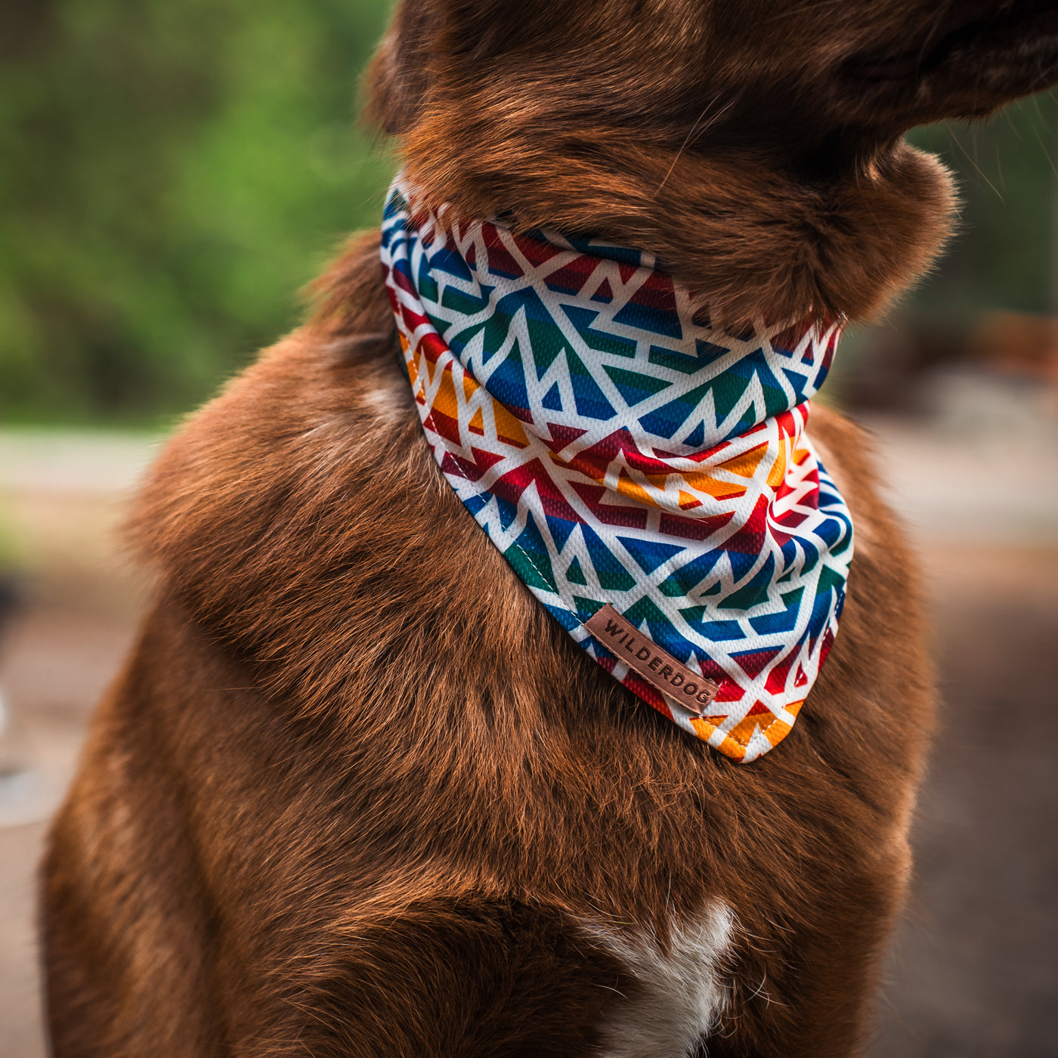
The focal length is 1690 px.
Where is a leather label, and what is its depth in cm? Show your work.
Position in the image: (652, 661)
Edges: (592, 617), (709, 705)
Apparent size = sqrt((709 - 592)^2 + (705 - 617)^2) = 146 px
Actual size: about 5.5 cm
Distance = focal length * actual size / apparent size = 1690 * 5.5 / 146 = 63.7 cm
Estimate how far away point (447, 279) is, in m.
0.65
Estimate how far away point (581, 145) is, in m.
0.63
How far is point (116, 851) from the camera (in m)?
0.71
